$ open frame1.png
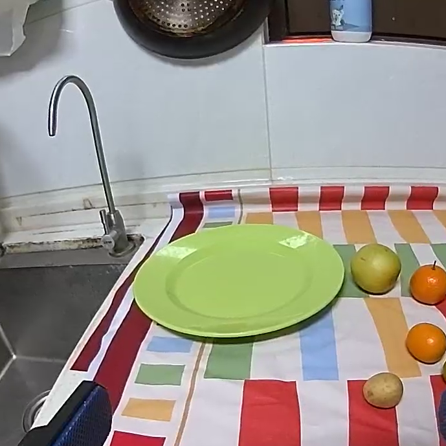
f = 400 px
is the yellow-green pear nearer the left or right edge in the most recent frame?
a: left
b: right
b: right

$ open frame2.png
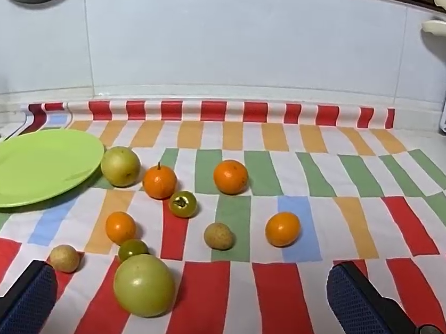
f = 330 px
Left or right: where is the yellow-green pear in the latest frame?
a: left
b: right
a: left

